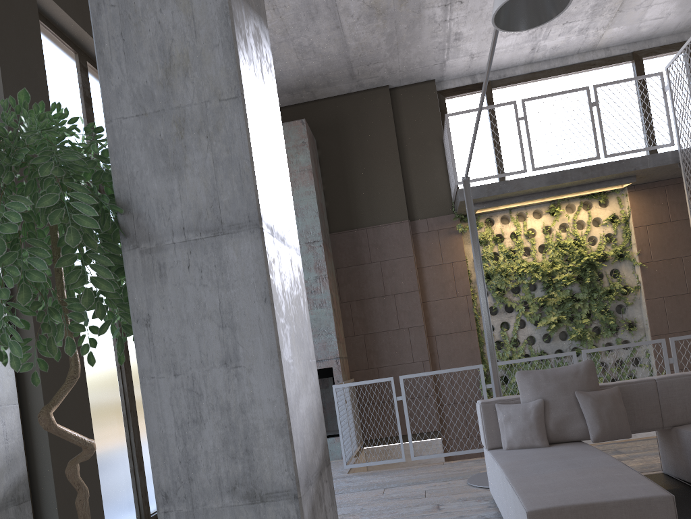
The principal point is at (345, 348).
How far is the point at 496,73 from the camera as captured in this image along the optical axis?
8580 mm

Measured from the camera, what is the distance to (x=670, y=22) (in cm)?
794

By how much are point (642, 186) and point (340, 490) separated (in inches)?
234

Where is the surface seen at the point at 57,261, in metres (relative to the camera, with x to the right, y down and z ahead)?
(-0.79, -0.24, 1.63)

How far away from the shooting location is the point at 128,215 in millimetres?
1616

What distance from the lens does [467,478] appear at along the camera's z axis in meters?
5.52

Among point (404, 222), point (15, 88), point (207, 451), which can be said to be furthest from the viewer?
point (404, 222)

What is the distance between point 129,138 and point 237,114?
316 millimetres

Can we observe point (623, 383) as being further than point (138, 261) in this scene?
Yes

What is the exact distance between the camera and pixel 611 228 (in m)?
8.35

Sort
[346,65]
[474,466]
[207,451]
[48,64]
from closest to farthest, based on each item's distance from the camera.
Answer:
1. [207,451]
2. [48,64]
3. [474,466]
4. [346,65]

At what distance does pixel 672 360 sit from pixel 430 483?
9.52ft

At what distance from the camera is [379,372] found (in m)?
8.50

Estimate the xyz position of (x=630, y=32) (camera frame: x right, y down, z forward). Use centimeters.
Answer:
(387, -429, 803)

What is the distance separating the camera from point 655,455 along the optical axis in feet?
17.6

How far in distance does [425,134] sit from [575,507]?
276 inches

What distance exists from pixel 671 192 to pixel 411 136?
3.66 m

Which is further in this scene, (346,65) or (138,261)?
(346,65)

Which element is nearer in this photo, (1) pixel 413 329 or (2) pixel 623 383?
(2) pixel 623 383

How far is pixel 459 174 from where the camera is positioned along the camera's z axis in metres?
8.66

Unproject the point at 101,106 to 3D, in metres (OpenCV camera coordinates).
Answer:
(-2.24, -2.23, 5.45)

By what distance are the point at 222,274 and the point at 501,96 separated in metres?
8.22

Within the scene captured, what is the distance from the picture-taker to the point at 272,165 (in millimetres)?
1840
